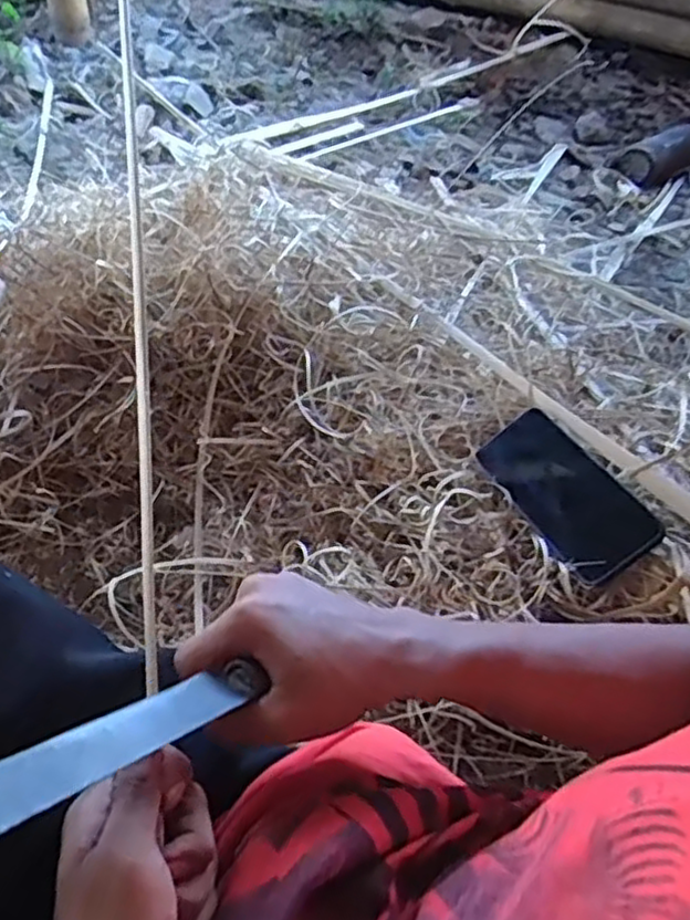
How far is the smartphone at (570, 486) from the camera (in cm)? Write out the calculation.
Edge pixels: (499, 431), (631, 564)
Actual size parallel to the image plane ≈ 17.1 cm
Size in the image = √((631 − 499)² + (564 − 431)²) = 187 px
Focal length ≈ 760 px
Distance = focal length × actual size / size in the image = 760 × 17.1 / 187 = 69.5 cm
